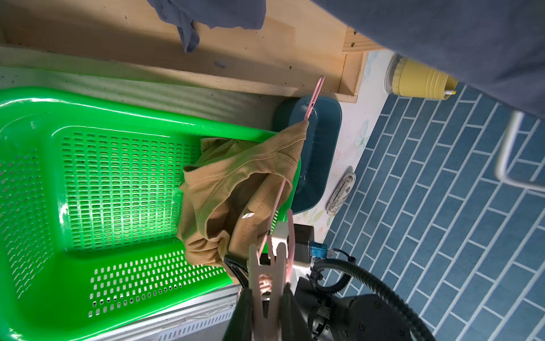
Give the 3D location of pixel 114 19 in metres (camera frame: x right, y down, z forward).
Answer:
(-0.171, -0.173, 0.216)

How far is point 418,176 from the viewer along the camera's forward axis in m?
0.63

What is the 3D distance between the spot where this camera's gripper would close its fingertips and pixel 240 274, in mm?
197

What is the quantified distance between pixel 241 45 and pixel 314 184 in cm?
33.8

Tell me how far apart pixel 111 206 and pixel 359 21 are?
348 mm

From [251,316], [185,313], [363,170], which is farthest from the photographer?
[363,170]

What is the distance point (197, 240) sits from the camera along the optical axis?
11.99 inches

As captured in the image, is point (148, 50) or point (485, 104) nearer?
point (148, 50)

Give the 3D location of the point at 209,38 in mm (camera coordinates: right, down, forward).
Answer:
(-82, -195, 274)

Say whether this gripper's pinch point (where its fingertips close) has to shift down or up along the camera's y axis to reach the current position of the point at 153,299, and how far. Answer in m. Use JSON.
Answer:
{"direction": "down", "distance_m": 0.112}

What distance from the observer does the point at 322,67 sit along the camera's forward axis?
0.42m

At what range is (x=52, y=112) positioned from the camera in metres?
0.16

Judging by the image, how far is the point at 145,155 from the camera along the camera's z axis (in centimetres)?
28.3

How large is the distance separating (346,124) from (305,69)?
0.24 metres

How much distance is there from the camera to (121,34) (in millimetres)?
223

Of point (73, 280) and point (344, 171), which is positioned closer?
point (73, 280)

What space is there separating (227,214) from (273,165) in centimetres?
10.9

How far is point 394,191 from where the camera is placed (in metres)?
0.67

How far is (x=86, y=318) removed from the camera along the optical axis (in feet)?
0.78

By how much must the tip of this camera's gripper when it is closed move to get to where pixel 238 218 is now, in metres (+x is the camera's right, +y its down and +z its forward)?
(-0.039, -0.004, 0.173)

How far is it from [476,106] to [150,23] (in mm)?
806

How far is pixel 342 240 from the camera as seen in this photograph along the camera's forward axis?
30.82 inches

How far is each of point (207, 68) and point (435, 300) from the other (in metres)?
0.81

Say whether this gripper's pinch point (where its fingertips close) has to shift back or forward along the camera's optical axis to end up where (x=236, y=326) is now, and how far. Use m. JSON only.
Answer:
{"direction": "back", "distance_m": 0.030}

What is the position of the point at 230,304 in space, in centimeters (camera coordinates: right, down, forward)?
(-10.0, 32.4, 54.4)

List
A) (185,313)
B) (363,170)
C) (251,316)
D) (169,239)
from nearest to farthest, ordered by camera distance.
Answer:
(251,316), (169,239), (185,313), (363,170)

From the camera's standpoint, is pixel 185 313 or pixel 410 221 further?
pixel 410 221
